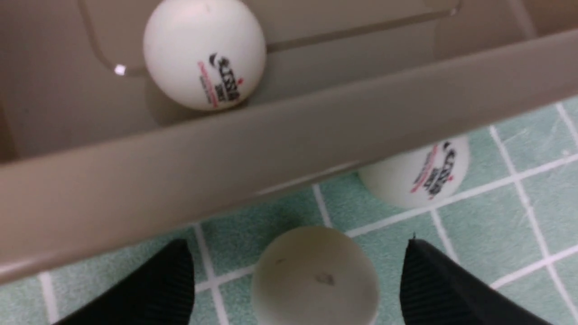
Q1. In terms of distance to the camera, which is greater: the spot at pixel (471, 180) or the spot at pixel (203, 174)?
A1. Of the two, the spot at pixel (471, 180) and the spot at pixel (203, 174), the farther is the spot at pixel (471, 180).

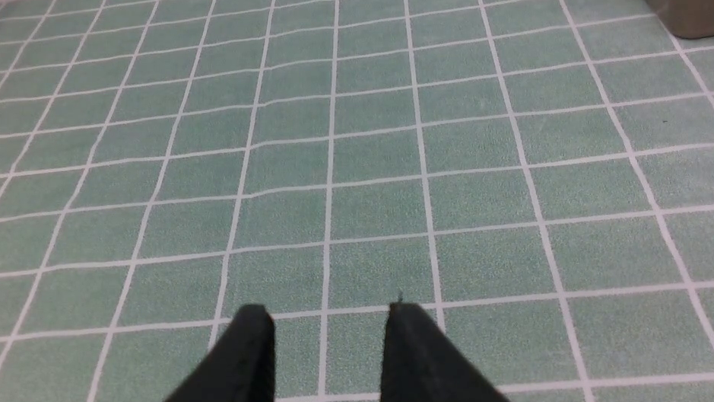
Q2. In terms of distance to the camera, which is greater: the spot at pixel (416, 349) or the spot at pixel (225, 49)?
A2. Of the two, the spot at pixel (416, 349) and the spot at pixel (225, 49), the farther is the spot at pixel (225, 49).

